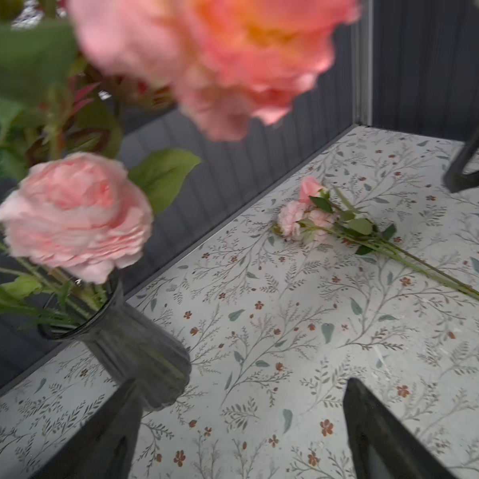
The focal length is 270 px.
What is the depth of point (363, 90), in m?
0.811
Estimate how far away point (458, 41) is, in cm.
58.9
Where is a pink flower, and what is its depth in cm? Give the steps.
Pixel: (76, 216)
Endpoints: (58, 266), (96, 155)
Apparent size = sqrt((96 - 58)^2 + (266 - 155)^2) = 117 px
Actual size ≈ 6.3 cm
Distance = focal length * actual size / apparent size = 270 * 6.3 / 117 = 14.5 cm
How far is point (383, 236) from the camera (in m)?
0.481
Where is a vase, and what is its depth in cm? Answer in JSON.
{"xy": [137, 351], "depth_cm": 33.3}
